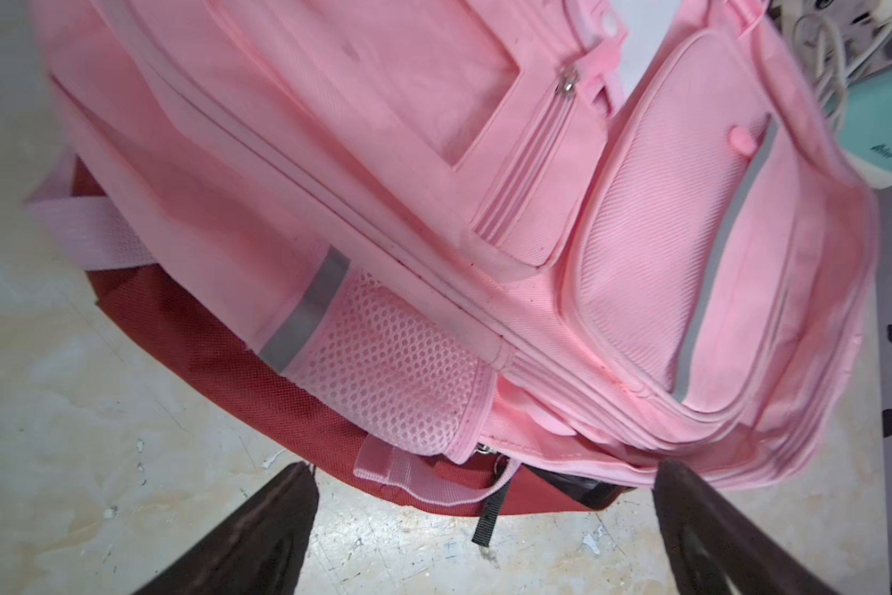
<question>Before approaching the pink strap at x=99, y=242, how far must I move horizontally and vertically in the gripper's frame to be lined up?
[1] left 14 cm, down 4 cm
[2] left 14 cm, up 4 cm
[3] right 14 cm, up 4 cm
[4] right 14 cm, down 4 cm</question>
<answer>2</answer>
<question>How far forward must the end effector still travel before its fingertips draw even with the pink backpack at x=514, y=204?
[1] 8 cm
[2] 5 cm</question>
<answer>1</answer>
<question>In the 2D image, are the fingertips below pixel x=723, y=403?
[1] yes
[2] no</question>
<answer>1</answer>
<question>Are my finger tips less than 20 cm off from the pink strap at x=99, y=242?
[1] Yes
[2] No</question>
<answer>1</answer>
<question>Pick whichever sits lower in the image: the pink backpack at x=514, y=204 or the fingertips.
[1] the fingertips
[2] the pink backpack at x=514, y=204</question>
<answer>1</answer>
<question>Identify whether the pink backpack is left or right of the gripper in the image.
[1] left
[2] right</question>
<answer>2</answer>
